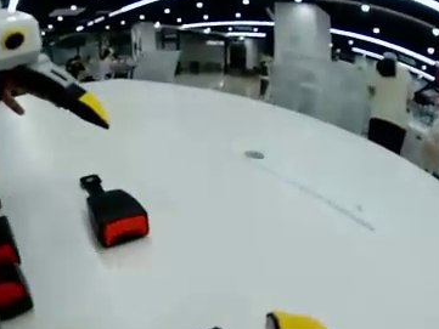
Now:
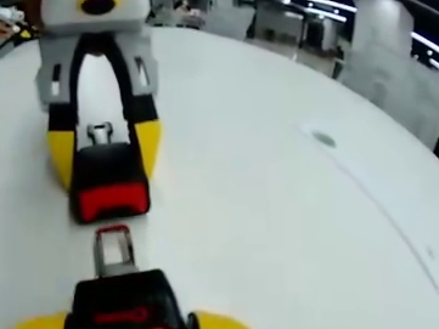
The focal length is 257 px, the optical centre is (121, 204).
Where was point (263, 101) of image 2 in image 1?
[200, 136]
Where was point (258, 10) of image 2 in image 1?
[181, 45]
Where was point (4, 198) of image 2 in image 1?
[30, 240]
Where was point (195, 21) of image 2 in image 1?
[122, 67]
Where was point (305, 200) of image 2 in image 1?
[246, 200]
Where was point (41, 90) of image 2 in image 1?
moved
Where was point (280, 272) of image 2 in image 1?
[239, 244]
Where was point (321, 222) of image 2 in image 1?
[260, 210]
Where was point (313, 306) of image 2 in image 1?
[268, 257]
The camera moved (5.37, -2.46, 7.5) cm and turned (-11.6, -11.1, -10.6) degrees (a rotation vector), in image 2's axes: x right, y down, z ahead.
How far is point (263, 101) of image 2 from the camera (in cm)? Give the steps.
Match in image 1: (200, 136)
Lens distortion: too large to triangulate
Estimated depth ≈ 35.2 cm
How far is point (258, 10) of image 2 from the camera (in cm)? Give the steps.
Match in image 1: (181, 45)
Lens distortion: too large to triangulate
Estimated depth ≈ 370.3 cm
